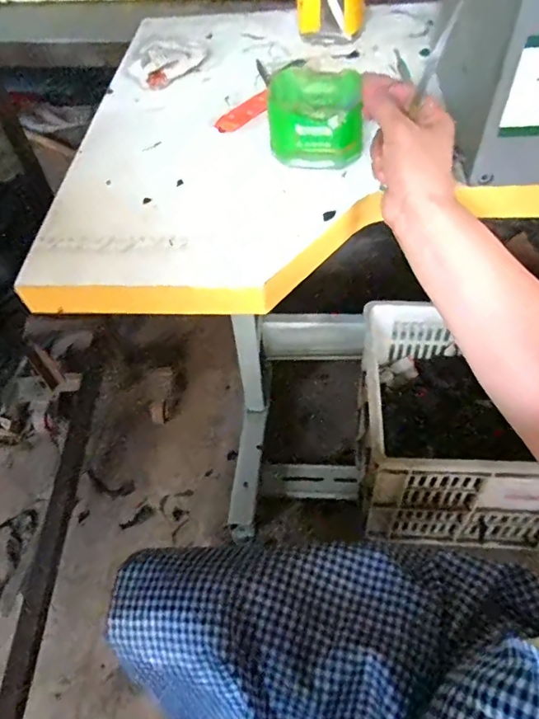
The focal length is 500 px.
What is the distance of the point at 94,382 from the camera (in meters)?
1.123

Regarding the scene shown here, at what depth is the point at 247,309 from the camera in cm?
44.1

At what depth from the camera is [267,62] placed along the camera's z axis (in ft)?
2.129

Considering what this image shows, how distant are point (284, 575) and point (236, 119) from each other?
1.585 feet

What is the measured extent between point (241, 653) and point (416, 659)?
0.524 ft

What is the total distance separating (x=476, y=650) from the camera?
465 millimetres

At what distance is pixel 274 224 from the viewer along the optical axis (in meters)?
0.470

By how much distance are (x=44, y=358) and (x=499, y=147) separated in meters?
0.979

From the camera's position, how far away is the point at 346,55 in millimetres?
630

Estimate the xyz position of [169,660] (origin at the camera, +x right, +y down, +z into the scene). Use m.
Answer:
(-0.099, 0.298, 0.493)

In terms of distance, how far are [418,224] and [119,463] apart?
917 mm

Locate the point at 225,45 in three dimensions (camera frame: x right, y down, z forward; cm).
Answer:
(-6.1, -43.2, 68.7)

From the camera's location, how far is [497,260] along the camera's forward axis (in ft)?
1.319

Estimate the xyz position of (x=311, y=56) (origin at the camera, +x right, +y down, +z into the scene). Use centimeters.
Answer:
(5.5, -39.2, 64.5)

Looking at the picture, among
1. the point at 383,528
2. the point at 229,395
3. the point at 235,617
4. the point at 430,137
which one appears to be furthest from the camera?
the point at 229,395

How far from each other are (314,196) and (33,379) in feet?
3.052

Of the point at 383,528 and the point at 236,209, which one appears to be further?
the point at 383,528

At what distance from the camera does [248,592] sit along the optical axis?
19.06 inches

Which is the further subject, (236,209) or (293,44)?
(293,44)

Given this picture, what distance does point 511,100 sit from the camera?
397mm

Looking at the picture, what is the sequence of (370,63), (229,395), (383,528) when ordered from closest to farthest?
(370,63), (383,528), (229,395)

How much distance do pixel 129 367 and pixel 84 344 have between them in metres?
0.110

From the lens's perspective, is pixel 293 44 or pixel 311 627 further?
pixel 293 44
